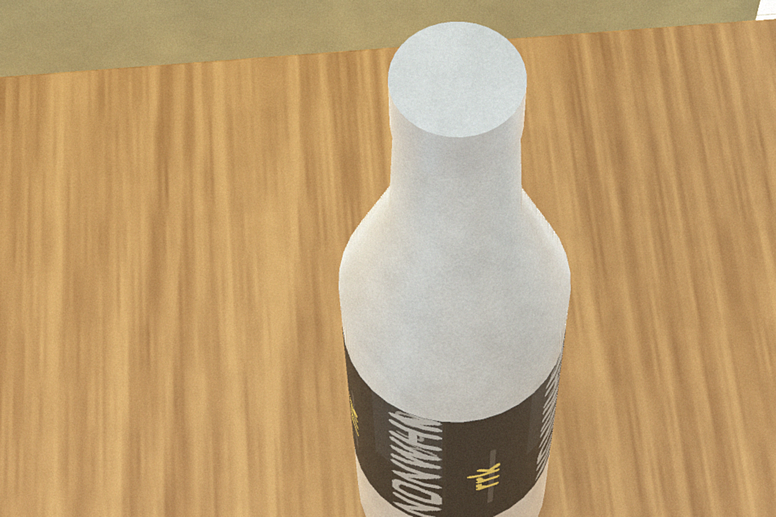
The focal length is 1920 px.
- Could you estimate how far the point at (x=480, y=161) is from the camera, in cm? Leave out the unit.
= 41.9
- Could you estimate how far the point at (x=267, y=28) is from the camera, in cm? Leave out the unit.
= 80.0
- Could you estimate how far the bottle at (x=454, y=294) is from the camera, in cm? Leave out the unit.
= 46.2
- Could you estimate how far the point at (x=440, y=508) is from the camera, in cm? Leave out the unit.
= 55.8
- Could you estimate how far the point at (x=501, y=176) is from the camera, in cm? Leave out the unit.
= 43.1
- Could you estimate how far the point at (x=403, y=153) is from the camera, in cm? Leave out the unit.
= 42.5
